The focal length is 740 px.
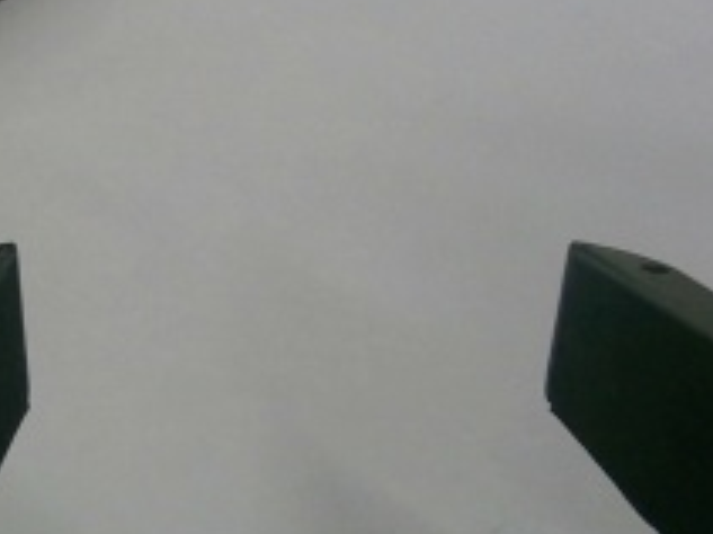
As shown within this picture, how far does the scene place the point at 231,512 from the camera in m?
0.182

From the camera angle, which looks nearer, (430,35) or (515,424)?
(515,424)

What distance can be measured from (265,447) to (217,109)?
127 millimetres

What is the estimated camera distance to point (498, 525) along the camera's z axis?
17.3 cm

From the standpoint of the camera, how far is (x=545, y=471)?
0.584 feet

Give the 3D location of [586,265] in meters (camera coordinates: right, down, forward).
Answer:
(0.028, 0.000, 0.100)

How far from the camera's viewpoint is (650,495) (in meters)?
0.091

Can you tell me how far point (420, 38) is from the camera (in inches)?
10.25

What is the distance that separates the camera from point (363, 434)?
7.42 inches

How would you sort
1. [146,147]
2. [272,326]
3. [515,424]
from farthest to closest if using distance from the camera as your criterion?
[146,147], [272,326], [515,424]

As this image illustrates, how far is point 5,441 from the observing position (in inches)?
3.36

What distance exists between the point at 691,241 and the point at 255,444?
0.401 feet

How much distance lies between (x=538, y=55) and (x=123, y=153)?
0.470 feet

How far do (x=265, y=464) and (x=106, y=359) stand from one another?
0.199 feet

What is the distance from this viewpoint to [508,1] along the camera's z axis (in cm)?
26.3

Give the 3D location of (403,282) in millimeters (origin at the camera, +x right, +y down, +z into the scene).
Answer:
(12, 4, 210)

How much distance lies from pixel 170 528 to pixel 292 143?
0.417 feet

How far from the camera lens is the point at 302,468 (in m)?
0.186

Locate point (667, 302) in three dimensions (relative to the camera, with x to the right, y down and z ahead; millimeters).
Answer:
(33, 4, 88)

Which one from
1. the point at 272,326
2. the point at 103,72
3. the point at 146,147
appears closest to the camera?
the point at 272,326

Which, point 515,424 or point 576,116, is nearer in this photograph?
point 515,424

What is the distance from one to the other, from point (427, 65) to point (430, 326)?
3.84 inches
